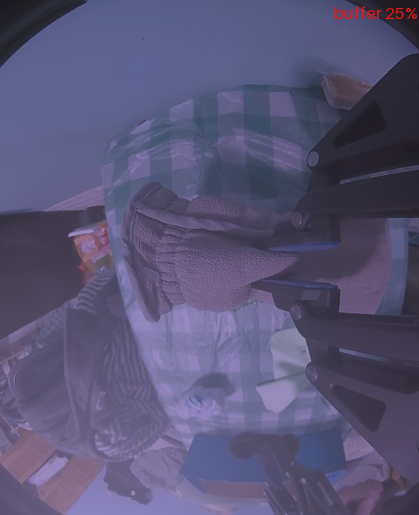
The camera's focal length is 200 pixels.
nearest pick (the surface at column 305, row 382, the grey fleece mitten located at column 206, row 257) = the grey fleece mitten located at column 206, row 257
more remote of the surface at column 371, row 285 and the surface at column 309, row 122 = the surface at column 309, row 122
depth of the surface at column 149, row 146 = 20.5 cm
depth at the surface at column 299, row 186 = 17.8 cm
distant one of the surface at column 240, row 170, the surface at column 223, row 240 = the surface at column 240, row 170
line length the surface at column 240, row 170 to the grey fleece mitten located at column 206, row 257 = 12.9 cm
